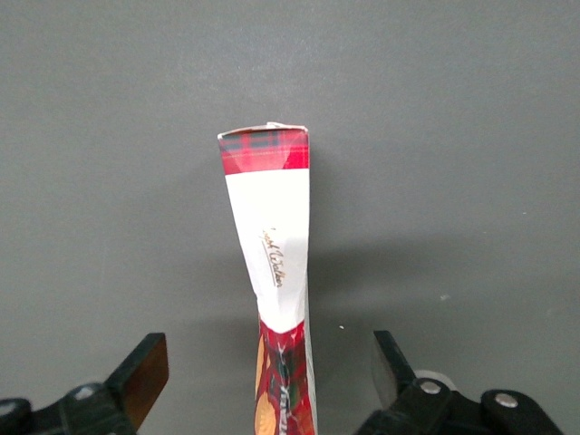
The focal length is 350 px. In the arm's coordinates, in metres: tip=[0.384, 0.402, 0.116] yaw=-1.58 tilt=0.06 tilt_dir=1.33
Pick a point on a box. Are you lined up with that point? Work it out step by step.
Box: at (273, 236)
Spot straight below the gripper: (269, 323)
Offset right in the image ≈ 0.003 m
Offset up in the image ≈ 0.044 m
Image right, in the arm's axes = (cos(yaw), sin(yaw)) = (cos(-1.58), sin(-1.58)) = (-0.009, -1.000)
Image up, in the arm's axes = (-sin(yaw), cos(yaw)) = (1.000, -0.009)
Move = offset right * image right + offset up * image up = 0.003 * (-0.009, -1.000) + 0.044 * (1.000, -0.009) = (0.044, -0.003) m
Target = tip + move = (0.384, 0.402) + (0.044, -0.003) = (0.428, 0.399) m
Length of the move = sqrt(0.044^2 + (-0.003)^2) = 0.044 m
Lined up (within 0.02 m)? 0.044 >= 0.02, so no
